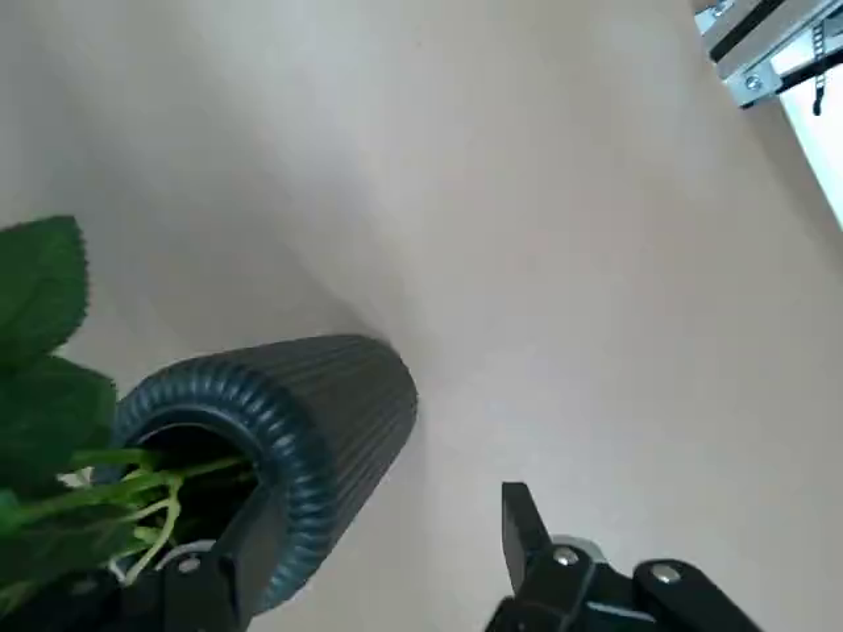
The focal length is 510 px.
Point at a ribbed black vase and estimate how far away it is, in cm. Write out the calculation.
Position in the image: (318, 408)
Edge pixels: (219, 353), (355, 514)
Size in the image = √((355 - 219)² + (514 - 353)²) = 211 px
Real size ≈ 9.3 cm
Depth = focal length × real size / size in the image = 510 × 9.3 / 211 = 22.5 cm
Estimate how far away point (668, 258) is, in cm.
38.0
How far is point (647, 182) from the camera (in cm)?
38.2
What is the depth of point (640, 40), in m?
0.385
